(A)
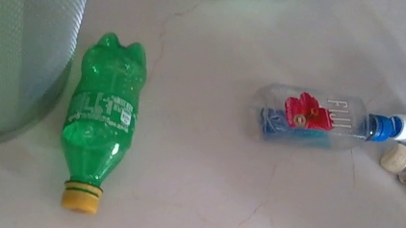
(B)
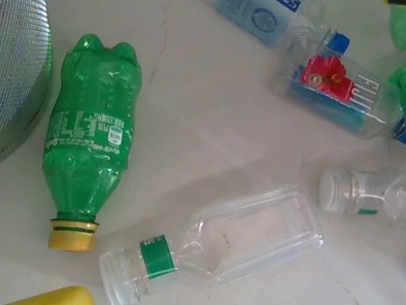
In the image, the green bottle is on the left.
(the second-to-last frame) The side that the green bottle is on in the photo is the left.
